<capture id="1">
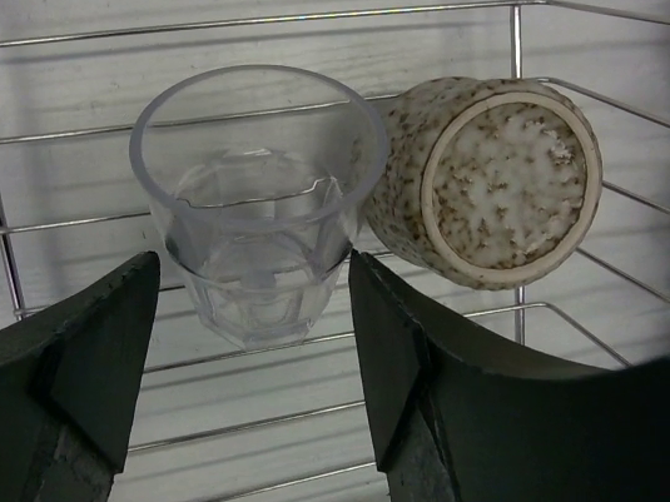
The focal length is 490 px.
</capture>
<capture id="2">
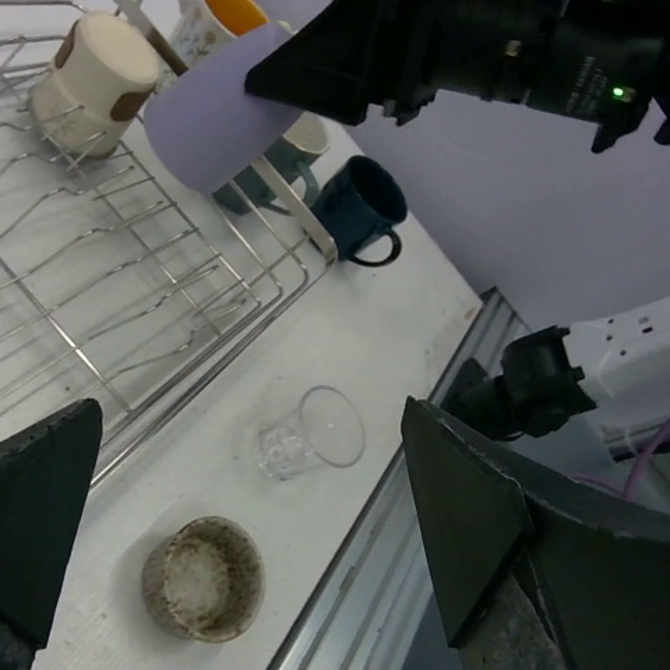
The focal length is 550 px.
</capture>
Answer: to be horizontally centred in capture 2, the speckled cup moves right.
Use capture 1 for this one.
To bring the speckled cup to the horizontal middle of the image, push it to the left.
